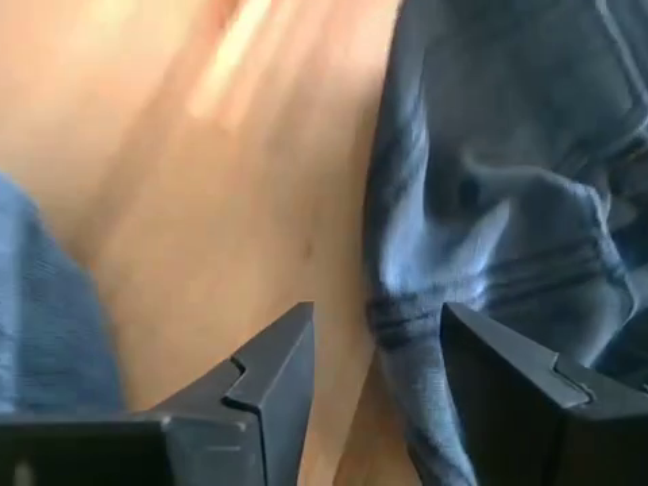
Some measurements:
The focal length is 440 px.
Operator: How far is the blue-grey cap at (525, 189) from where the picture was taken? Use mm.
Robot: around 142 millimetres
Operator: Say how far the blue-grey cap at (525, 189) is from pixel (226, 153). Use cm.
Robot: around 10.1 centimetres
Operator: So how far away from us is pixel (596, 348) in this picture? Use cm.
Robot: around 13.2 centimetres
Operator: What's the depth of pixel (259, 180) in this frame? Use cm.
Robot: around 14.9 centimetres
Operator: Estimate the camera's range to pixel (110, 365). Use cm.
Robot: around 12.2 centimetres
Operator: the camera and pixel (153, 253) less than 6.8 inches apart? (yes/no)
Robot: yes
